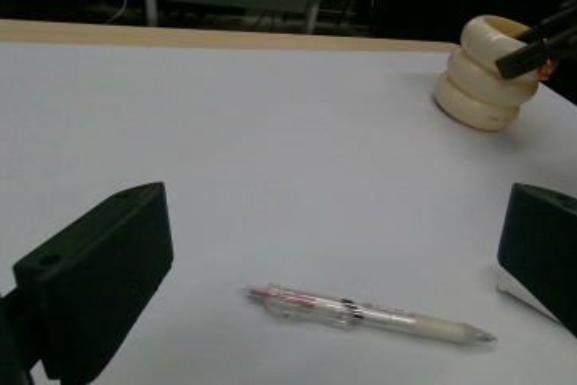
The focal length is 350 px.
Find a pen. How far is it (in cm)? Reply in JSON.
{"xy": [290, 302], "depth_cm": 19.1}
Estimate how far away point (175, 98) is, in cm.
31.3
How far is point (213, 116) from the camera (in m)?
0.31
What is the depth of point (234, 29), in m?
1.93
